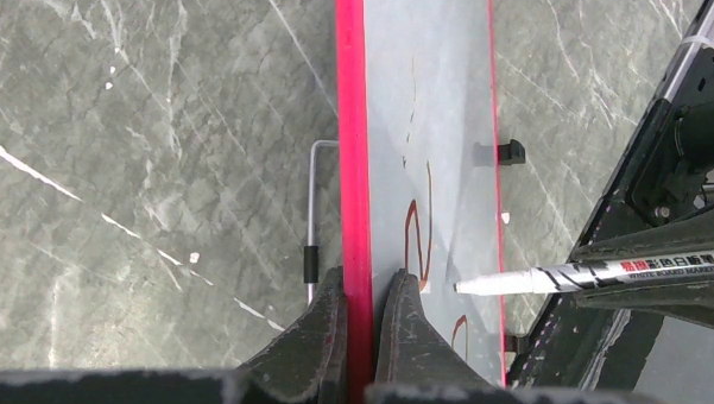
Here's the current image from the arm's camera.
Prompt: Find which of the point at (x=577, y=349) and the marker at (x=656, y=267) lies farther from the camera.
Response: point at (x=577, y=349)

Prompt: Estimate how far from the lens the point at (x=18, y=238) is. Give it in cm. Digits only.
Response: 31.8

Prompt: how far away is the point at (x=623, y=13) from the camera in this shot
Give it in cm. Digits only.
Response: 48.0

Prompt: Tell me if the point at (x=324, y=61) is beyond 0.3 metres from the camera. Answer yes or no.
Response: yes

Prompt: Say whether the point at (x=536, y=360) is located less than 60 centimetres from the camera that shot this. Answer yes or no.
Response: yes

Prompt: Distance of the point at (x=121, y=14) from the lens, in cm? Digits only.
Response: 34.6

